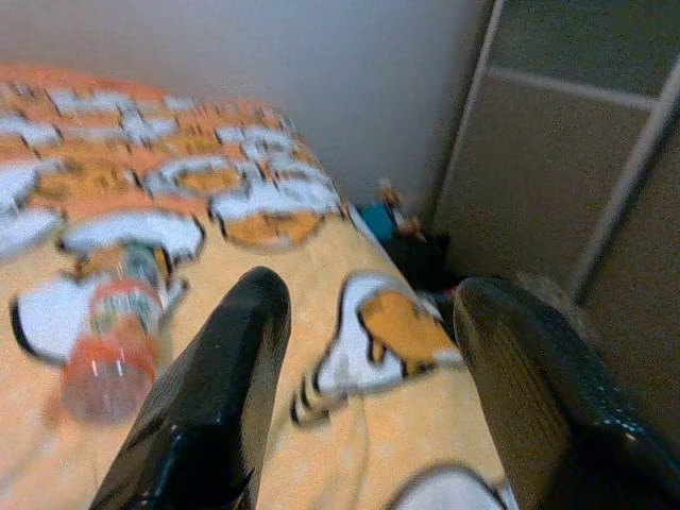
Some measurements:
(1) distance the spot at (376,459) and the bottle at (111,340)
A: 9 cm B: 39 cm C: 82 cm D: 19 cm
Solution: D
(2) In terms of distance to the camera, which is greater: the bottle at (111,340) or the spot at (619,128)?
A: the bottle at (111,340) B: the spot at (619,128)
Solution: B
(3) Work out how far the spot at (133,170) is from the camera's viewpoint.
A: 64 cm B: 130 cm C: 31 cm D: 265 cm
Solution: A
